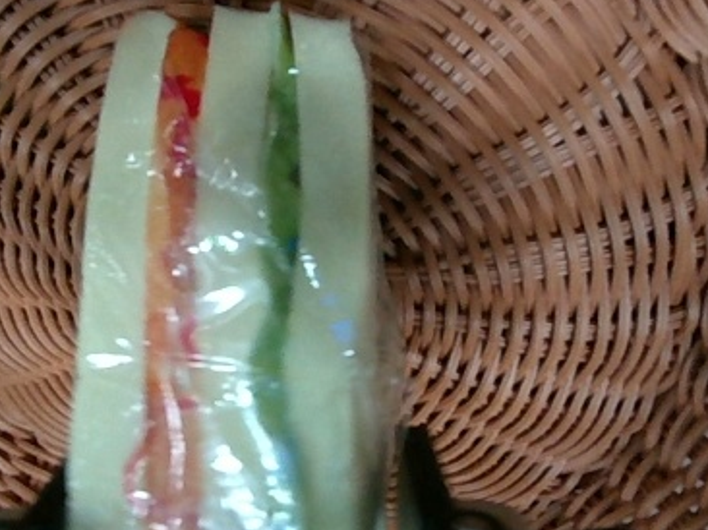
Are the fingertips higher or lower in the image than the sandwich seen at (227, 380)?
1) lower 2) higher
1

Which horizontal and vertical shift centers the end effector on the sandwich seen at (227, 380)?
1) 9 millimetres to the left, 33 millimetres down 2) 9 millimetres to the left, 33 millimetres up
2

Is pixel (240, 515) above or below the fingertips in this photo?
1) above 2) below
2

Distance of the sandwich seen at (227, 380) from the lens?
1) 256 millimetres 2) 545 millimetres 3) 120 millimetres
3

